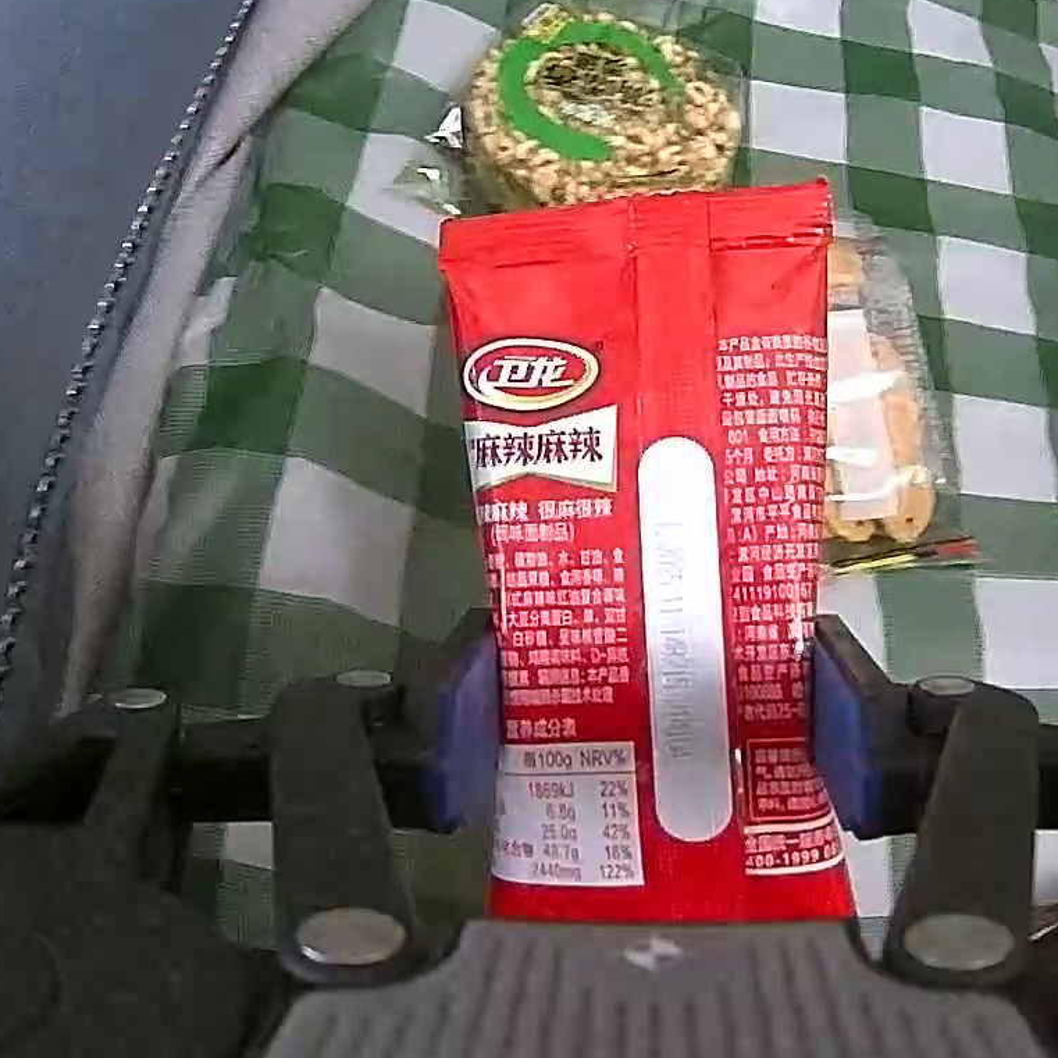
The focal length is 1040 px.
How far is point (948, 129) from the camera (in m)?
0.350
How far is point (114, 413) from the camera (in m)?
0.228
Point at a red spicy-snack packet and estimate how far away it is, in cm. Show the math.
Location: (648, 352)
Opposite edges: (486, 561), (820, 551)
Span in pixels = √((820 - 486)² + (561 - 551)²) = 334 px
Actual span ≈ 4.5 cm
Depth = focal length × actual span / span in pixels = 1040 × 4.5 / 334 = 14.0 cm
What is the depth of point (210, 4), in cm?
25.1
